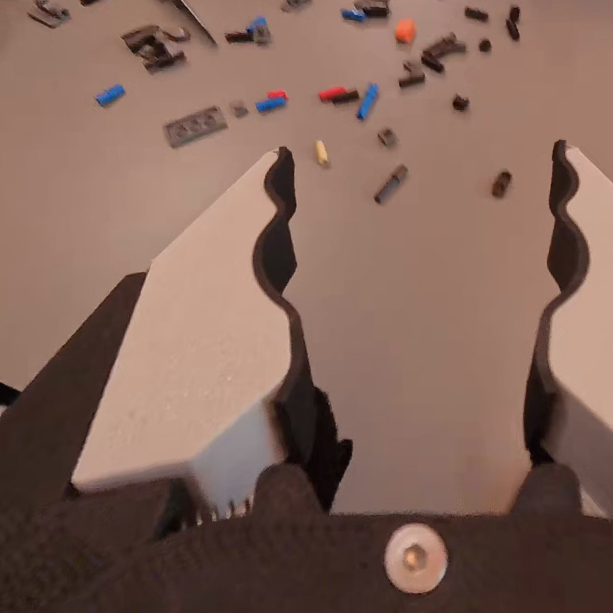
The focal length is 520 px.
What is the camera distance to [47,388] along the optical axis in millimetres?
82

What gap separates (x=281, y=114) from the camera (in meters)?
0.30

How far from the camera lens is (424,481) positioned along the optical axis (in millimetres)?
223

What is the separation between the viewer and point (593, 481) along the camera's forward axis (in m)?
0.07

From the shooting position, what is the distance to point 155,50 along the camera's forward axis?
32.3 cm

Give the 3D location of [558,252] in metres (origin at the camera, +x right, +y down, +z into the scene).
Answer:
(0.052, -0.011, 0.098)

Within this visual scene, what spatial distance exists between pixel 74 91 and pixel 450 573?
34.9 cm

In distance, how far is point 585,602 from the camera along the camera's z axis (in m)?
0.05

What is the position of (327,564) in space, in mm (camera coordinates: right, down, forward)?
(3, 23, 56)

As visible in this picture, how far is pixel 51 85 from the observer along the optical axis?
0.33 m

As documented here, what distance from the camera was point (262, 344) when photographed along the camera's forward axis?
3.21 inches

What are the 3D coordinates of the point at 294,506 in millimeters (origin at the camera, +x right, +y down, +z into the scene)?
(0, 20, 64)

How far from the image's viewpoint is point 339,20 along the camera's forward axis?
0.31 metres
